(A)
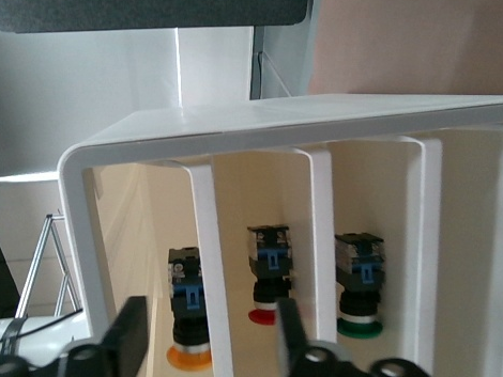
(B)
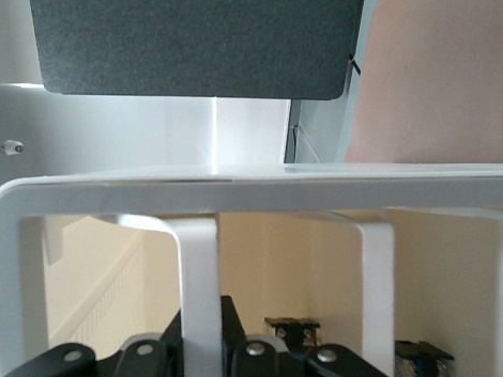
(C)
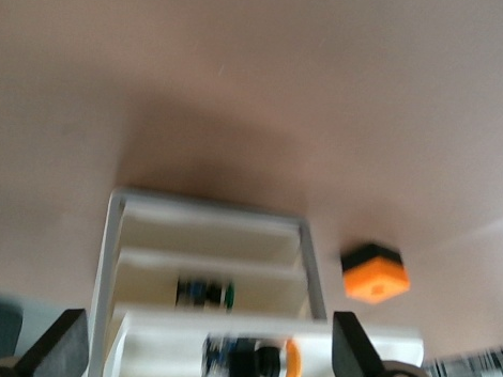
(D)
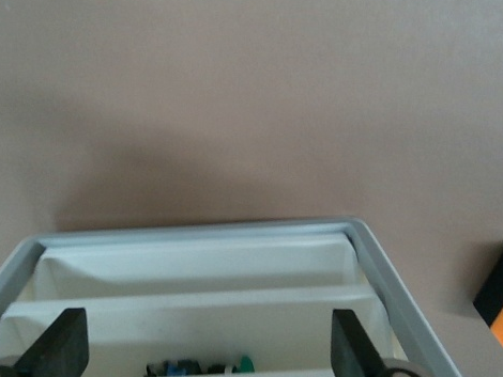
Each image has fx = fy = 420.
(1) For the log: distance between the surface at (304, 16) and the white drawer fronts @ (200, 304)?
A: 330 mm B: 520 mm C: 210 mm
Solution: C
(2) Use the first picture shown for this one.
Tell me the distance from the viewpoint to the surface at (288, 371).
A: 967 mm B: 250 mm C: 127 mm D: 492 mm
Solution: C
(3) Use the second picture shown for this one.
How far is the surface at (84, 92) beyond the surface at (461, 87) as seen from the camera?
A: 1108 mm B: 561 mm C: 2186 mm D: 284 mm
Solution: C
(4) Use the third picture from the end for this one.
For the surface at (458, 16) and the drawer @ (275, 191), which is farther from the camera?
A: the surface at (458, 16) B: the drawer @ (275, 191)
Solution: A
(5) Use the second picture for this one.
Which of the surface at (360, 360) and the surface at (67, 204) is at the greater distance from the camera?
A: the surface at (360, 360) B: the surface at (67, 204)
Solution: B
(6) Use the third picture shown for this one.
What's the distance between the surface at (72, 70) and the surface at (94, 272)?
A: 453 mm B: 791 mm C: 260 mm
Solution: A
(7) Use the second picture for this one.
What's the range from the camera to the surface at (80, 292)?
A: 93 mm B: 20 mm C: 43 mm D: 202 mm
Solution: D
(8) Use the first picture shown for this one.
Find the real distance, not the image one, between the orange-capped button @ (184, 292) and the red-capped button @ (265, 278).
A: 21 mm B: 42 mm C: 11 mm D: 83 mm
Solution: D
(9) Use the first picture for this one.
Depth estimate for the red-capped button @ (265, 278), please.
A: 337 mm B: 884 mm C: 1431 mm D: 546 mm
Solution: A
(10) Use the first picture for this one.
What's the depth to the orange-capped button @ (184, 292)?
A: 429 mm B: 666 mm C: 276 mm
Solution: C
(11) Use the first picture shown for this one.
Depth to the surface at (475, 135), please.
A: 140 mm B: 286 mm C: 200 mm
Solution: B
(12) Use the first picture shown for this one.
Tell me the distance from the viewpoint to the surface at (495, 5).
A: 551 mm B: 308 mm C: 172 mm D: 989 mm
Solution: B
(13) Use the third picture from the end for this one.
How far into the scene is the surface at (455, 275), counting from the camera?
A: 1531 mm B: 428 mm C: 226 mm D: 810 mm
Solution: C
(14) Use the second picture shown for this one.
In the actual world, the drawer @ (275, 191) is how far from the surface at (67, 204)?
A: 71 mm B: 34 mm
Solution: A
